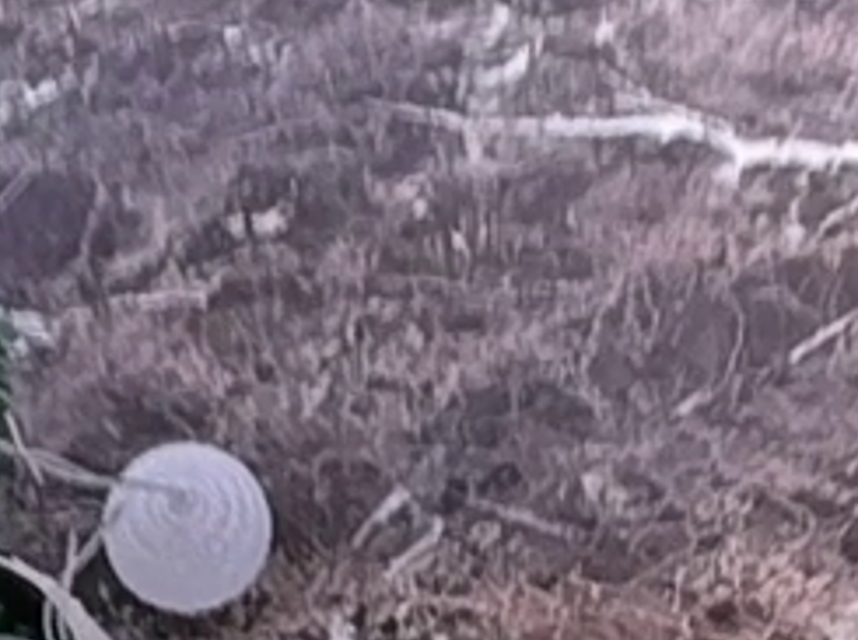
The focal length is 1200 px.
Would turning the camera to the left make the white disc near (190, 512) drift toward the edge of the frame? no
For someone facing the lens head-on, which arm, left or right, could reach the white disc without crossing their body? right
